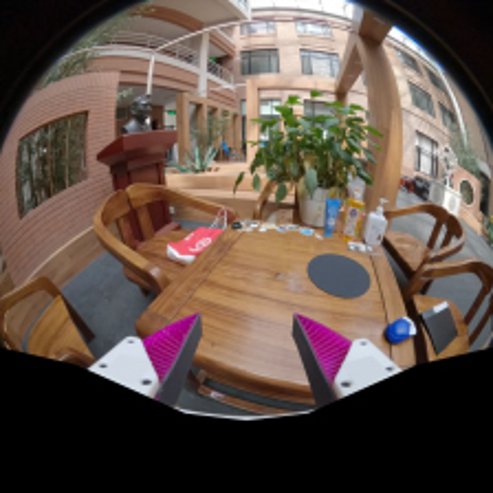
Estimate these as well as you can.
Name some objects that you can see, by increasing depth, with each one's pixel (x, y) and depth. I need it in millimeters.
1. black round placemat: [333, 274], 542 mm
2. wooden chair: [148, 265], 601 mm
3. white pump bottle: [377, 223], 638 mm
4. orange bottle: [353, 218], 671 mm
5. blue tube: [333, 205], 696 mm
6. red and white bag: [190, 247], 911 mm
7. dark bust statue: [139, 108], 1128 mm
8. wooden chair: [260, 205], 1152 mm
9. wooden podium: [139, 157], 1312 mm

